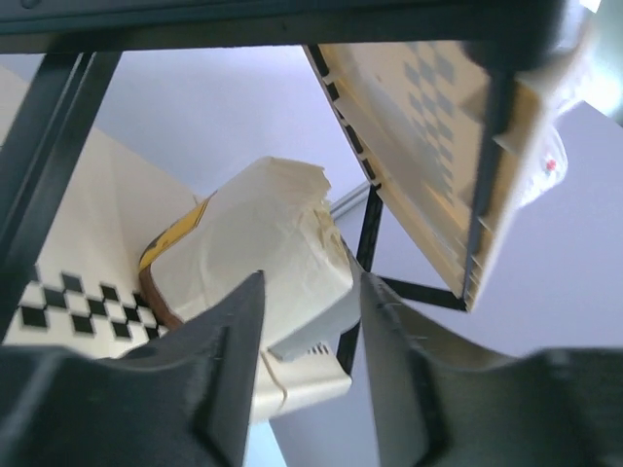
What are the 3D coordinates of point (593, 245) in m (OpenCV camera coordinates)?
(0.483, 0.016, 0.654)

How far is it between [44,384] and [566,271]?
77.6 centimetres

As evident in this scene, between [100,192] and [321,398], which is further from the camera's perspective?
[321,398]

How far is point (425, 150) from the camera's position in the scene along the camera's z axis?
257 mm

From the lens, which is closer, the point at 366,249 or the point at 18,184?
the point at 18,184

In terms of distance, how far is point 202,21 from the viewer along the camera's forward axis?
105 millimetres

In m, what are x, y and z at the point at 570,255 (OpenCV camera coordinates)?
(0.450, 0.033, 0.662)

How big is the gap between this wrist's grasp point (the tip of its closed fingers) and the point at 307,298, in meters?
0.098

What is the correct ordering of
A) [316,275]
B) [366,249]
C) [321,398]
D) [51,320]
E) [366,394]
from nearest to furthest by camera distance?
[51,320] < [316,275] < [321,398] < [366,249] < [366,394]

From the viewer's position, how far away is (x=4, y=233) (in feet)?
0.379

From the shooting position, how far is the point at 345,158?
2.723 feet

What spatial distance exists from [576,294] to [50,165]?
2.467 ft

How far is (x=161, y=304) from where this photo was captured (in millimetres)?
231

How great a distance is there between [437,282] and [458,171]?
62.3 centimetres

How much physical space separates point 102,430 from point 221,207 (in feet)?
0.645

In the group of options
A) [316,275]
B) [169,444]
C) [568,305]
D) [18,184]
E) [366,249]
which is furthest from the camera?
[568,305]

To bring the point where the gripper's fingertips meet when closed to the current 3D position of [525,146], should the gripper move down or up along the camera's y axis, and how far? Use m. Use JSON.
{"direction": "up", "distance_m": 0.046}

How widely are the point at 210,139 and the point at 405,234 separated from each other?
47.6 cm

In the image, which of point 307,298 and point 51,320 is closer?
point 51,320

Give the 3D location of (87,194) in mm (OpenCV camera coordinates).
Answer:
(-149, -28, 247)

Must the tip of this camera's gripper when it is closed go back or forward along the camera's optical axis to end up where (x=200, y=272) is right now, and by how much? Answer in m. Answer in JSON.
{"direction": "forward", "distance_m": 0.074}

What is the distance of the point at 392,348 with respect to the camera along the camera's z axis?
0.096m

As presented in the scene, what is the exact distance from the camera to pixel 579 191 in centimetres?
69.1

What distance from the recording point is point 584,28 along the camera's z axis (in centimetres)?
8.5

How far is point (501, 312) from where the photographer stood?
676 millimetres

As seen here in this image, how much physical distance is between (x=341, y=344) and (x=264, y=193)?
38.3 cm

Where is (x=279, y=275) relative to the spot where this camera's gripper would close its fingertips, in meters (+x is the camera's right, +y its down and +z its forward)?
(-0.019, 0.006, 0.081)
